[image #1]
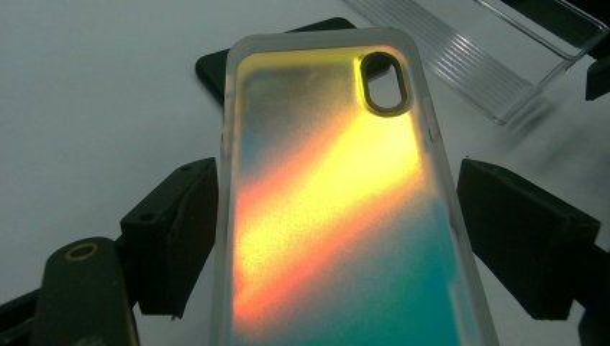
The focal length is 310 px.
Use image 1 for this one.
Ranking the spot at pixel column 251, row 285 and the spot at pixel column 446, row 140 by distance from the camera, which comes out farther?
the spot at pixel column 446, row 140
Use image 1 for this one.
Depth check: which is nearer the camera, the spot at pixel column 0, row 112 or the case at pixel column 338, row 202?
the case at pixel column 338, row 202
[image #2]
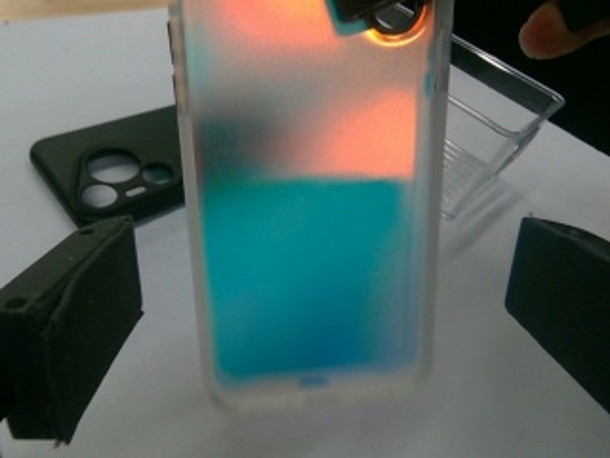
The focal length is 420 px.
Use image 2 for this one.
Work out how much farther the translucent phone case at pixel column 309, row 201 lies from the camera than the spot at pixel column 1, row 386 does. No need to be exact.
approximately 0.05 metres
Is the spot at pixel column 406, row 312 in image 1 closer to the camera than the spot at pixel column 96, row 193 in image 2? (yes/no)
yes
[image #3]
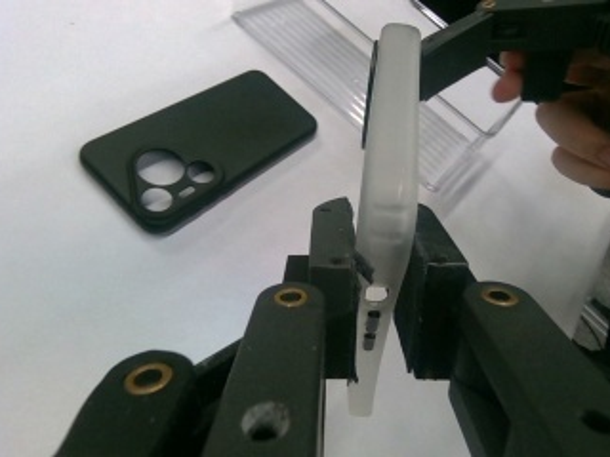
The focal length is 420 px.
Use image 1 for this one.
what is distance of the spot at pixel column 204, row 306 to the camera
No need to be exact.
approximately 0.15 metres
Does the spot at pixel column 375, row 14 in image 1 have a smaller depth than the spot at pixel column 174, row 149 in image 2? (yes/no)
no
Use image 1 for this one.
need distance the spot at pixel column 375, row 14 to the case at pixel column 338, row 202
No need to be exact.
approximately 0.32 metres
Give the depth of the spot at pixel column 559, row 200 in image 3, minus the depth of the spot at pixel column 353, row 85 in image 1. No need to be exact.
0.29 metres
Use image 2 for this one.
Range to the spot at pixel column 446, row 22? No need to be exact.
approximately 0.11 metres
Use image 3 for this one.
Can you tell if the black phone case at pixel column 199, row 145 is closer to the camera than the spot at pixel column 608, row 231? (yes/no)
yes
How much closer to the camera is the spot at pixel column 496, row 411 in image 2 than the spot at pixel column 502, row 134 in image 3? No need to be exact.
0.22 metres
